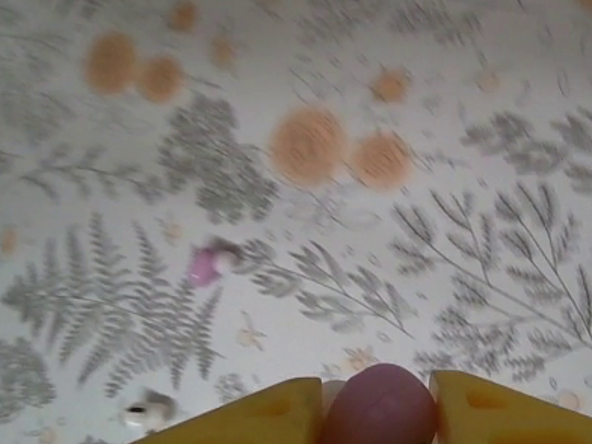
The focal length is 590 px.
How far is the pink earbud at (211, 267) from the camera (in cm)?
30.1
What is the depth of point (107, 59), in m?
0.36
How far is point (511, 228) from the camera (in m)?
0.27
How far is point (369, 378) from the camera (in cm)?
8.7
